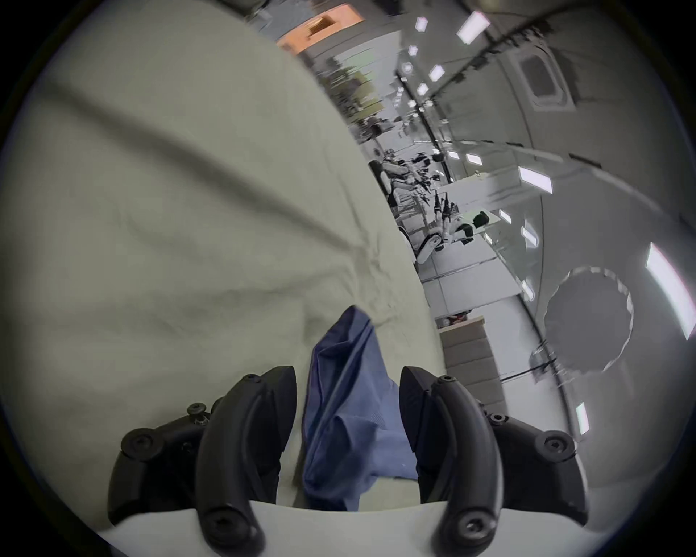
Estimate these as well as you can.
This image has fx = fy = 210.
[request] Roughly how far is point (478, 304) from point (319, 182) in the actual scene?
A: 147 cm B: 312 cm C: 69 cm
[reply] B
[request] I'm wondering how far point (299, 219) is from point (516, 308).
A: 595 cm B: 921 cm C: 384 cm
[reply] B
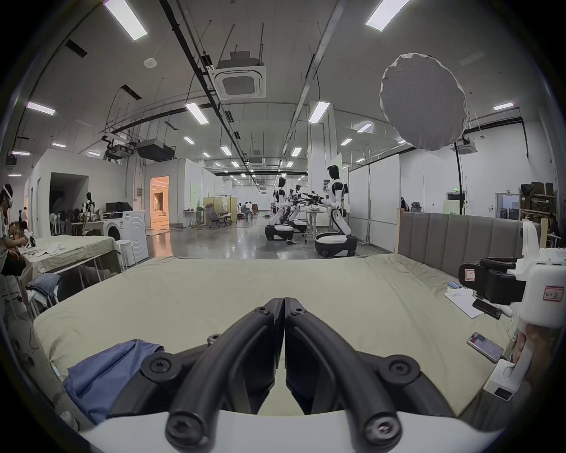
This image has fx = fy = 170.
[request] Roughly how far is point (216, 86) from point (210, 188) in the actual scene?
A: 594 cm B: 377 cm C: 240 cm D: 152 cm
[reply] A
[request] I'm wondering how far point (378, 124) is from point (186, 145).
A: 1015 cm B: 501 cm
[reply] A
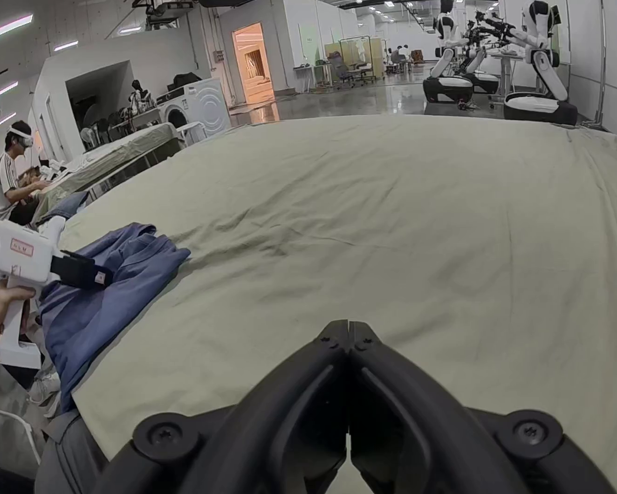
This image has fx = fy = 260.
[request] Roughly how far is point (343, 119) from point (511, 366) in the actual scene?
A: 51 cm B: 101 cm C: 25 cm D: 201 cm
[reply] B
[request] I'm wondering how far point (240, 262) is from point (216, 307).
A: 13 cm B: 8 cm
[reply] B
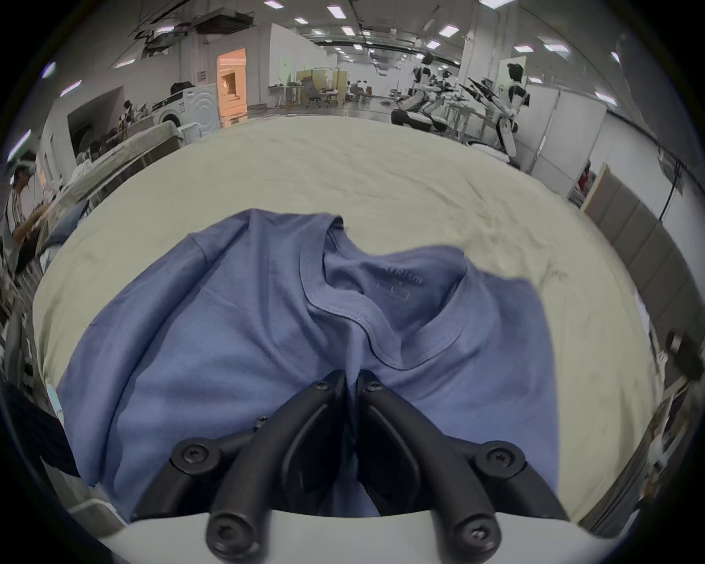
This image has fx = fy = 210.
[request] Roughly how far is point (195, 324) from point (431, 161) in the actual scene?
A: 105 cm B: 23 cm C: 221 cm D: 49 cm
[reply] D
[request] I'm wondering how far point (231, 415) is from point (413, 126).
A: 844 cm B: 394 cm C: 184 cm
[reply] B
